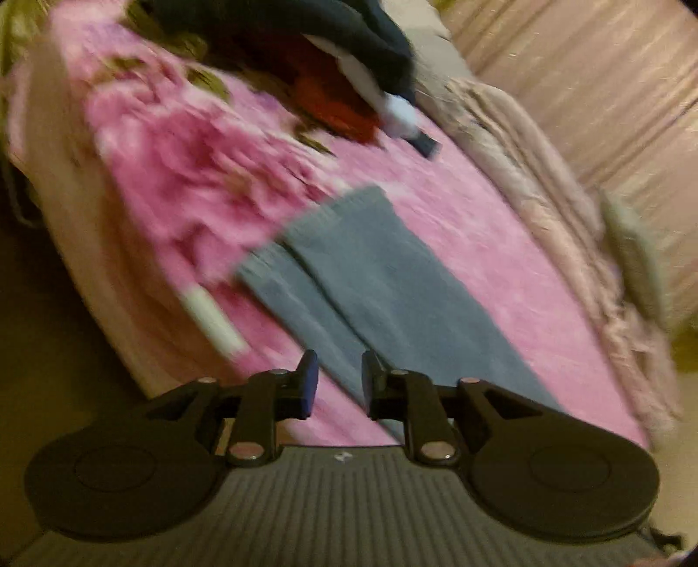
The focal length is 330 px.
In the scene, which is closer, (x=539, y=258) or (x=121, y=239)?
(x=121, y=239)

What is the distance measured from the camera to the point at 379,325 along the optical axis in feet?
0.77

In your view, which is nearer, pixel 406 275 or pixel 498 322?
pixel 406 275

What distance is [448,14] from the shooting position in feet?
4.53

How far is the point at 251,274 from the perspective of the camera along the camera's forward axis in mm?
196

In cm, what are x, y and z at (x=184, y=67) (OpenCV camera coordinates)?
(-17.0, -22.8, 26.6)

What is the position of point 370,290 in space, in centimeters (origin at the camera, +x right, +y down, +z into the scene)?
(2.1, 0.8, 24.8)

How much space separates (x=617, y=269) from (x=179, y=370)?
3.223 ft

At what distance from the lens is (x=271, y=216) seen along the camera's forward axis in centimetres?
23.4

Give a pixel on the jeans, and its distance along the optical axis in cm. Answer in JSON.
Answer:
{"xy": [384, 284], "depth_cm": 26.0}

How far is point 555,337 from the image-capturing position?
0.49m

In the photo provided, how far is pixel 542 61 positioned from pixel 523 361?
183.4 centimetres

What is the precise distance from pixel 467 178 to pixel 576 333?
41.9 cm

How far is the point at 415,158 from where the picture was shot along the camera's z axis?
48.5 centimetres

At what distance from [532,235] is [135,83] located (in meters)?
0.82

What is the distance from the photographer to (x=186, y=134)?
8.78 inches

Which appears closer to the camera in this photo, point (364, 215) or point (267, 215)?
point (267, 215)

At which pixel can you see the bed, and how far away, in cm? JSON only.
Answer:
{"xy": [502, 244], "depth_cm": 52.4}

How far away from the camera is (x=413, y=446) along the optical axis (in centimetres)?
6.1
